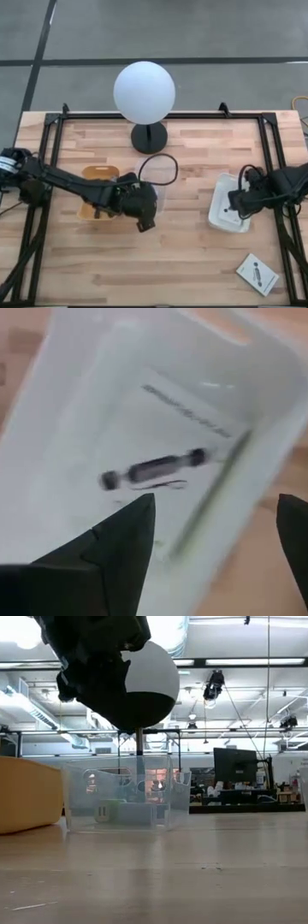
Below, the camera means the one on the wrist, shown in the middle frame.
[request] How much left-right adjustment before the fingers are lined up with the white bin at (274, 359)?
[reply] right: 46 mm
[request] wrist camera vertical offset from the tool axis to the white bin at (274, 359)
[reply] up: 55 mm
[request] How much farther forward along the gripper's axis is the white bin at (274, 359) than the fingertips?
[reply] 120 mm
